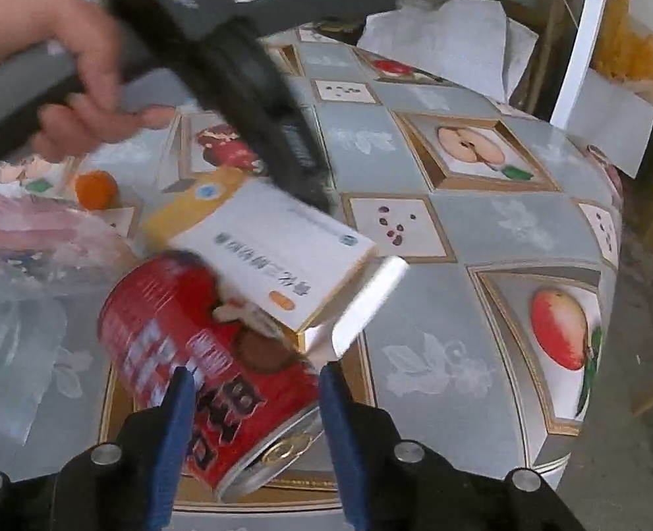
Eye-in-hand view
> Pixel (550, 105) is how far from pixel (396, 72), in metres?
1.120 metres
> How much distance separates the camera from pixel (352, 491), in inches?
2.8 inches
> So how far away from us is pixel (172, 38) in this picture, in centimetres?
12.3 centimetres
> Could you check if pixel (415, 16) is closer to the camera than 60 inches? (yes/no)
yes
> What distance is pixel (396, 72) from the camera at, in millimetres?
464 millimetres
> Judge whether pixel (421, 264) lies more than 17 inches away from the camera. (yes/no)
no
